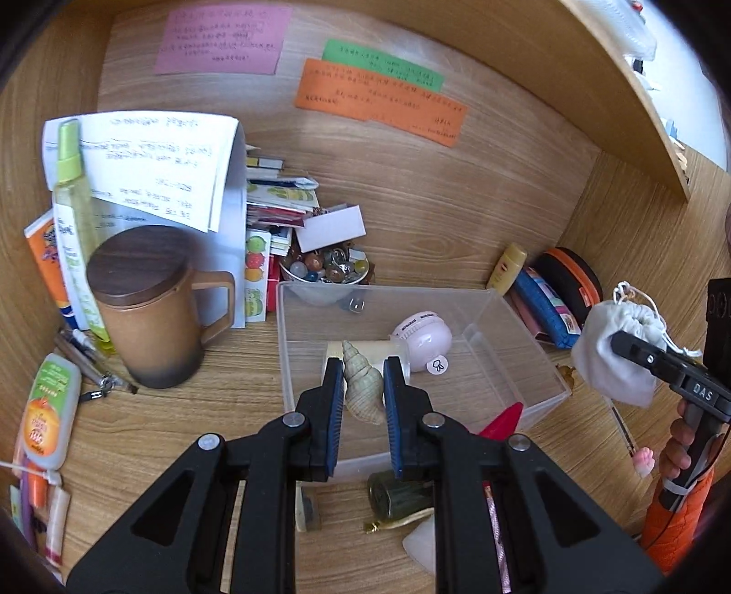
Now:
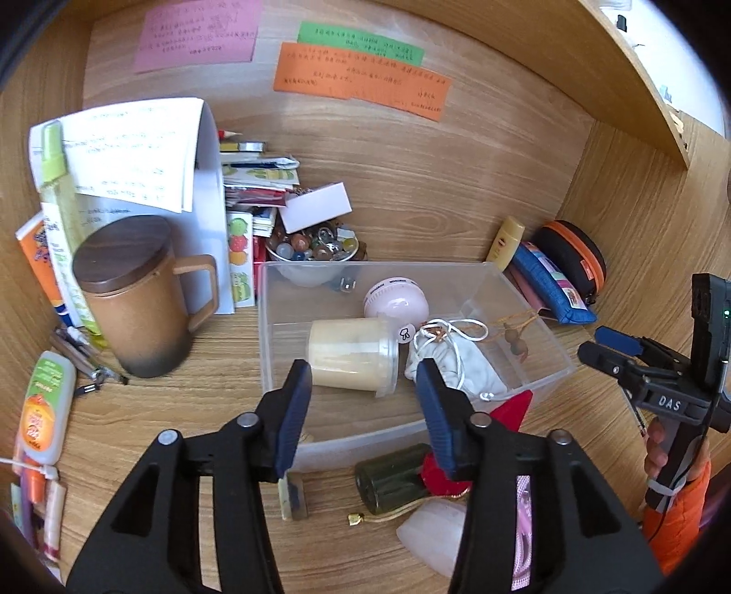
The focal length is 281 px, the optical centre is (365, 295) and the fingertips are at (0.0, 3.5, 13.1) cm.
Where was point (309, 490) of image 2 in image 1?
[322, 502]
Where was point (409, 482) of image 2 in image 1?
[418, 494]
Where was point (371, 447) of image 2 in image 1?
[383, 462]
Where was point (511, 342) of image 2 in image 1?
[509, 365]
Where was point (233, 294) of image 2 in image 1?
[245, 308]
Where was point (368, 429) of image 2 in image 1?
[375, 445]
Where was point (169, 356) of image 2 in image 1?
[181, 368]
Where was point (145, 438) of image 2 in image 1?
[155, 449]
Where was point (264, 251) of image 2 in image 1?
[278, 269]
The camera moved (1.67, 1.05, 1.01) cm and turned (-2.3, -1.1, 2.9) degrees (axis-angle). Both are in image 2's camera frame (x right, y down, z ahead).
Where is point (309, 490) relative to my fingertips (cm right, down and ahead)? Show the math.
Same point in image 1: (322, 502)
Lens distortion: too large to triangulate
Depth: about 16.3 cm
Right of the camera: about -4.0 cm
Down from the camera: about 13.9 cm
From the fingertips = (right, down, depth) - fingertips = (-4.0, 13.9, 16.3) - (0.0, 3.5, 13.1) = (-4.0, 10.4, 3.2) cm
Would the fingertips close on that exact spot? no
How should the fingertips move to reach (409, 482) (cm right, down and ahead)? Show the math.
Same point in image 1: (418, 494)
Lens distortion: too large to triangulate
Depth: about 14.9 cm
Right of the camera: about 2.8 cm
Down from the camera: about 11.9 cm
From the fingertips = (right, down, depth) - fingertips = (2.8, 11.9, 14.9) - (0.0, 3.5, 13.1) = (2.8, 8.4, 1.8) cm
Would the fingertips close on that exact spot? no
